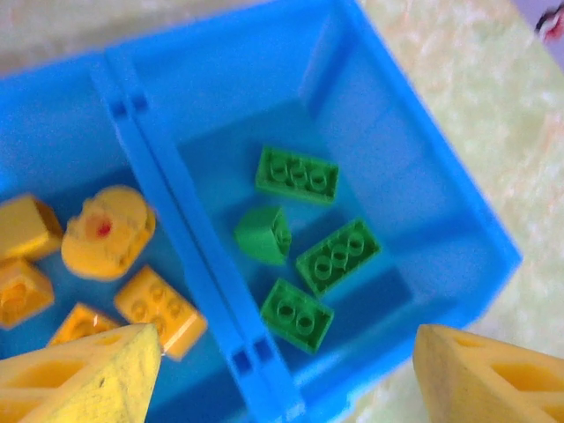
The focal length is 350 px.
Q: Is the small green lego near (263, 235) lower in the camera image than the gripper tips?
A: No.
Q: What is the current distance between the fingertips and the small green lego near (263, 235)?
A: 15.0 cm.
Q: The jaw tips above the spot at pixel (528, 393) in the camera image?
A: Yes.
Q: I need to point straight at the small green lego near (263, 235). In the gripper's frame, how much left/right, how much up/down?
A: 1.7 cm to the left and 6.1 cm down.
